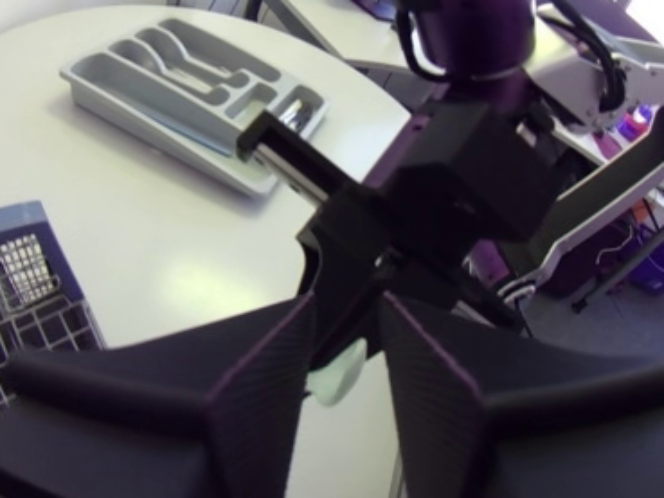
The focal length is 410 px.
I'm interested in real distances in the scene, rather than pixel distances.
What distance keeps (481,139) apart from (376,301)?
0.245 feet

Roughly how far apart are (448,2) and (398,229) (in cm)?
9.2

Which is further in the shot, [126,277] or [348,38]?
[348,38]

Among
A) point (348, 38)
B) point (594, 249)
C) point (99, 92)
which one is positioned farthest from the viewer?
point (594, 249)

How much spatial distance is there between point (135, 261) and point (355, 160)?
37.8cm

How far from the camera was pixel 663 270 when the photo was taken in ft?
6.389

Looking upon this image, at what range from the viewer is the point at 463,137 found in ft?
0.391

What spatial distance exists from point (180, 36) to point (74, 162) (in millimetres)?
349

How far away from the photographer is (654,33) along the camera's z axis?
1.575m

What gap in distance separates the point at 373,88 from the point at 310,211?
422 mm

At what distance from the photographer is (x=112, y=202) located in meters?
0.427

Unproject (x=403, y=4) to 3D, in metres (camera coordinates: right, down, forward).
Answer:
(0.027, -0.093, 0.134)

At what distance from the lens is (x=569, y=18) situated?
147 millimetres

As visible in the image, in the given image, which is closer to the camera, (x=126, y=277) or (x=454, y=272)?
(x=454, y=272)

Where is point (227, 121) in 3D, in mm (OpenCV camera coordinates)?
(-142, -169, 517)

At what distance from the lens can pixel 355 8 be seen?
3.837ft

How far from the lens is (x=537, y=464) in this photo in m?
0.037

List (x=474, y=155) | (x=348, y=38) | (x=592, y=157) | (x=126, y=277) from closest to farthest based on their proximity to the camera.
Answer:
(x=474, y=155)
(x=126, y=277)
(x=348, y=38)
(x=592, y=157)

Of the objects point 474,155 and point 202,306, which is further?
point 202,306

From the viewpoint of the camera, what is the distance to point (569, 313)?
1.709m

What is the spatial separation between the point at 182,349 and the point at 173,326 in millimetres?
348

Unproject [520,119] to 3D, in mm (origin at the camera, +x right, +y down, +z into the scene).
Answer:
(89, -59, 169)

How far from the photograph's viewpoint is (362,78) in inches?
32.96
